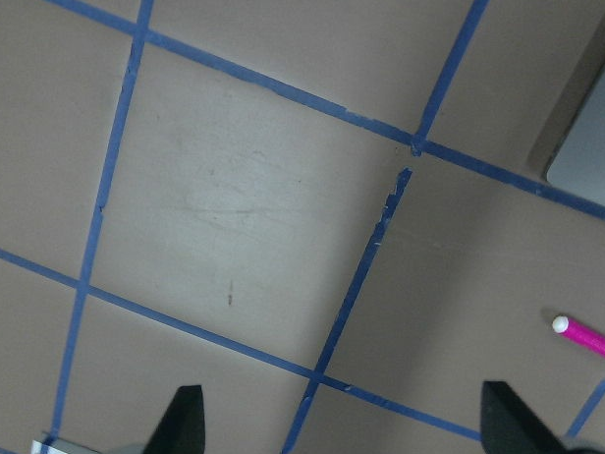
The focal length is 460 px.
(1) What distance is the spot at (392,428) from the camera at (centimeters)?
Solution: 47.9
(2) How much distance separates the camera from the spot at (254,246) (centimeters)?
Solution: 42.3
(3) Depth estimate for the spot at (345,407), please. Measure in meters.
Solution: 0.475
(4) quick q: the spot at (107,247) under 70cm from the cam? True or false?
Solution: True.
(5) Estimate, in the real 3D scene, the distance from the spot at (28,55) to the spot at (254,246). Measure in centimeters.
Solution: 24.7
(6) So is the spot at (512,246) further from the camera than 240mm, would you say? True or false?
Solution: True.
